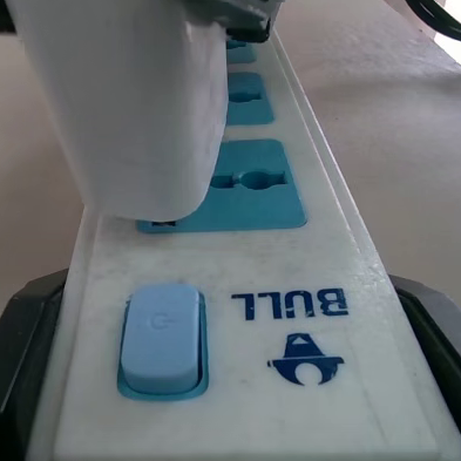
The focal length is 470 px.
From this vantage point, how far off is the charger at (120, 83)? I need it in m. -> about 0.06m
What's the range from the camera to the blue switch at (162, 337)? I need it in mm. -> about 67mm
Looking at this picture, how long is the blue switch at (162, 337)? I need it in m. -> about 0.02m
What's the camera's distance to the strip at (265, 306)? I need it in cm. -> about 7cm
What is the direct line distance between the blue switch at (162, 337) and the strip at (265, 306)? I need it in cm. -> about 2cm
